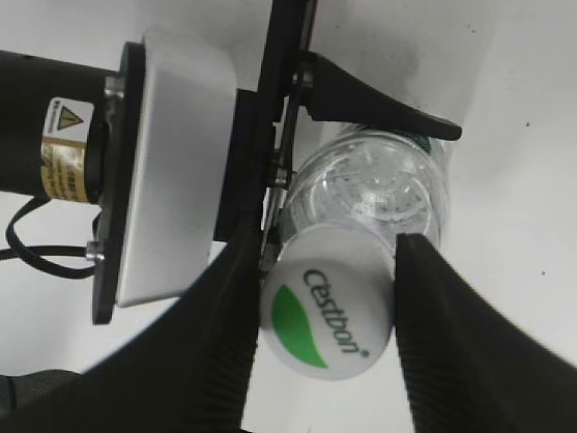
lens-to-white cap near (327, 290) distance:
107mm
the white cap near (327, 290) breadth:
28mm
